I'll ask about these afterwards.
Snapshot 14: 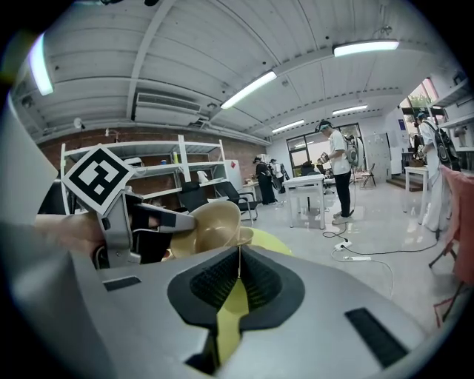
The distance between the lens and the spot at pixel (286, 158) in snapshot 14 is 5.01 metres.
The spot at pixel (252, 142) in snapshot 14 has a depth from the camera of 4.92 metres.
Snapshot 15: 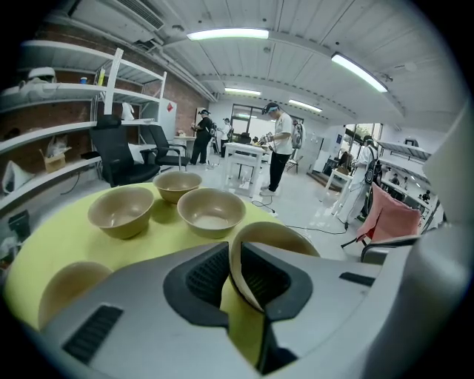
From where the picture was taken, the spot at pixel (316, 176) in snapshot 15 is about 4.30 metres away.
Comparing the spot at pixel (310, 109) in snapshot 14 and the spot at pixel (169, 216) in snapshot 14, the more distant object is the spot at pixel (310, 109) in snapshot 14.
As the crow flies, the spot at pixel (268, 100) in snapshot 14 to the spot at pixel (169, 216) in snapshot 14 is 3.63 metres.
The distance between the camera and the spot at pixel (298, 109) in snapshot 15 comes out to 4.16 metres.
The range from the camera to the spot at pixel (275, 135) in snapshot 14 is 5.10 metres.
